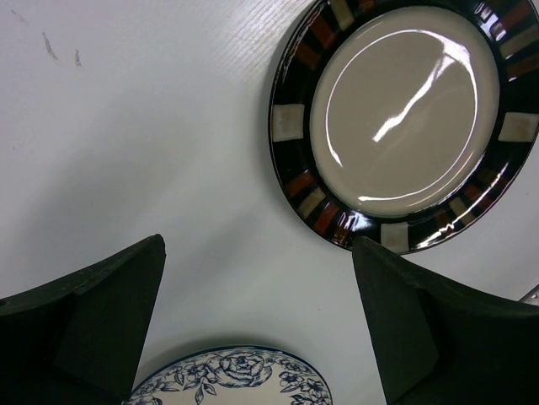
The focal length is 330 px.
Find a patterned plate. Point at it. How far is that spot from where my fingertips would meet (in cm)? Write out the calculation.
Where the fingertips would meet: at (257, 244), depth: about 14.9 cm
Patterned plate: at (244, 375), depth: about 32.4 cm
Forward = object depth - fingertip depth = 32.4 - 14.9 = 17.5 cm
Right of the fingertips: about -2.1 cm
Down from the fingertips: about 15.1 cm
Total distance = sqrt(forward^2 + right^2 + down^2) = sqrt(17.5^2 + (-2.1)^2 + 15.1^2) = 23.2 cm
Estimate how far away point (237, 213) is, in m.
0.27
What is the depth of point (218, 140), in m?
0.25
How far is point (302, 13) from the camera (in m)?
0.23
